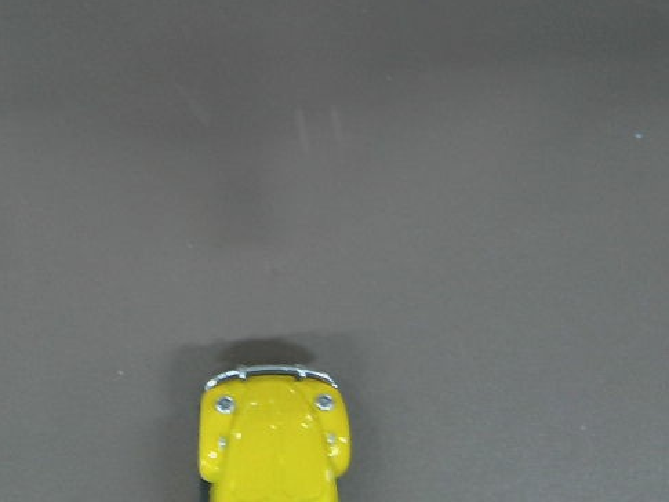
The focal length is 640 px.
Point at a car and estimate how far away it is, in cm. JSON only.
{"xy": [275, 439], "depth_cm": 19.3}
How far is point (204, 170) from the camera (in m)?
0.21
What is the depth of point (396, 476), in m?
0.23
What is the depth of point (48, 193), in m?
0.21
